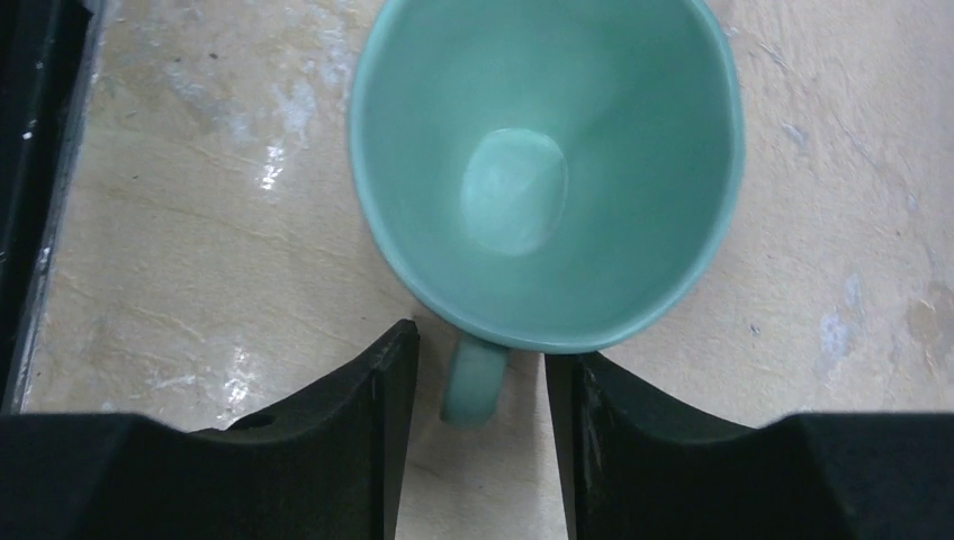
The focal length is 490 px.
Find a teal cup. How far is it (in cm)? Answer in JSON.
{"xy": [548, 146], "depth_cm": 15.5}
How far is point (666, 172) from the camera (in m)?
0.119
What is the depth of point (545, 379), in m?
0.158
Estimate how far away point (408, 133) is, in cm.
11.8
